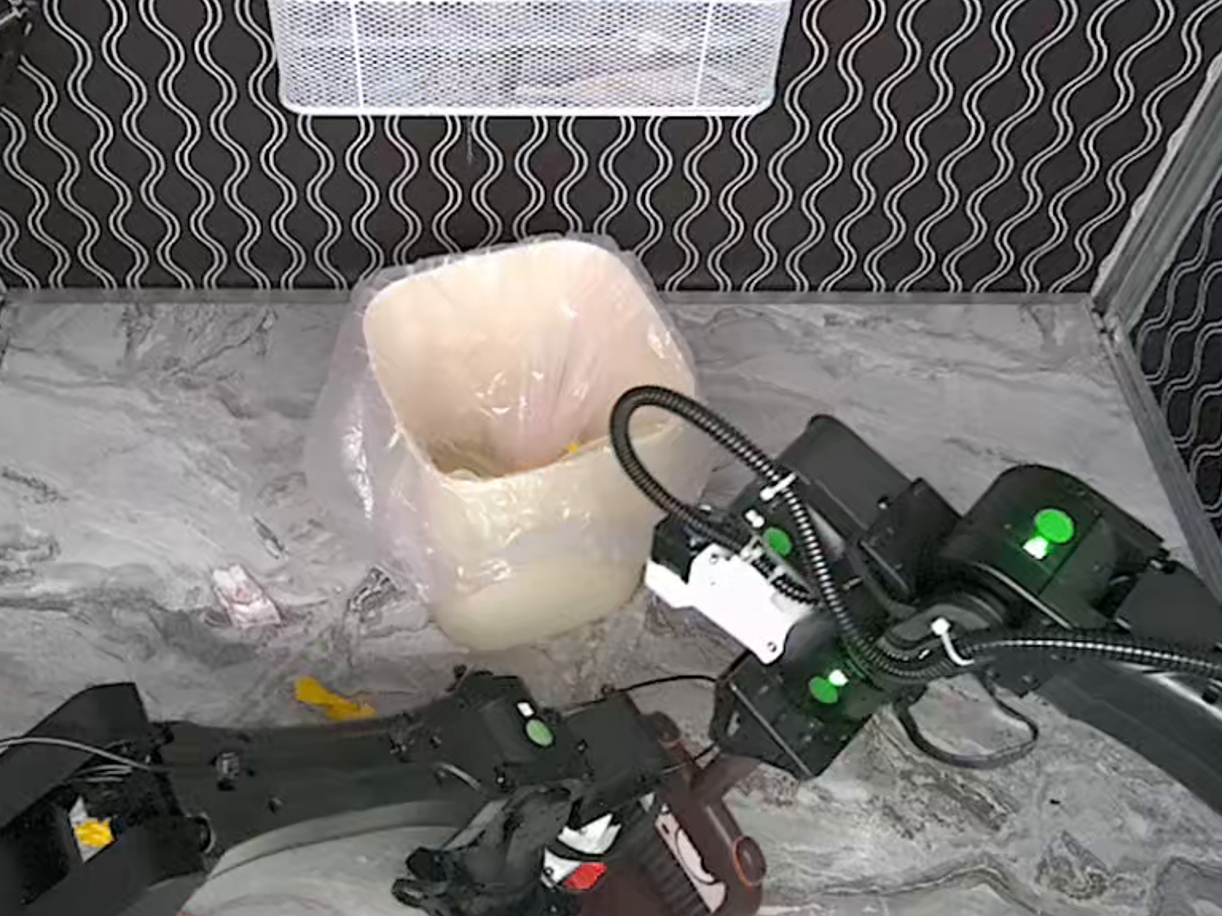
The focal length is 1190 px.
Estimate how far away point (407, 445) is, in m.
0.79
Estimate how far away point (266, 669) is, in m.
0.97
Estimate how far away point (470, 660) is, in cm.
97.5
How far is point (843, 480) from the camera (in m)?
0.53
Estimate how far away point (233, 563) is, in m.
1.03
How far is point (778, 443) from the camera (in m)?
1.13
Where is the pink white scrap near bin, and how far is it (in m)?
(246, 601), 0.997 m
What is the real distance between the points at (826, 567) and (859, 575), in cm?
1.9
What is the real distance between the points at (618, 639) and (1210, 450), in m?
0.61
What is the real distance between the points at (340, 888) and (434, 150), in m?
0.67
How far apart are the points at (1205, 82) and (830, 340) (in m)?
0.40
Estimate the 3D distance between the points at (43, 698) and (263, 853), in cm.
53.0
